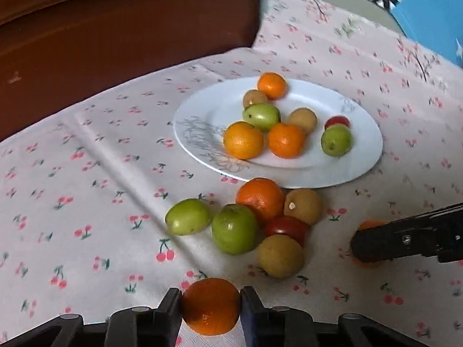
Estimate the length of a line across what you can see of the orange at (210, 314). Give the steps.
Real size: about 2.6 cm
Endpoints: (210, 278), (210, 335)
Size in the image = 335 - 278 = 57 px
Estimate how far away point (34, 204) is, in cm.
25.5
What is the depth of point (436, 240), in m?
0.11
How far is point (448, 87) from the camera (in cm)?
29.9
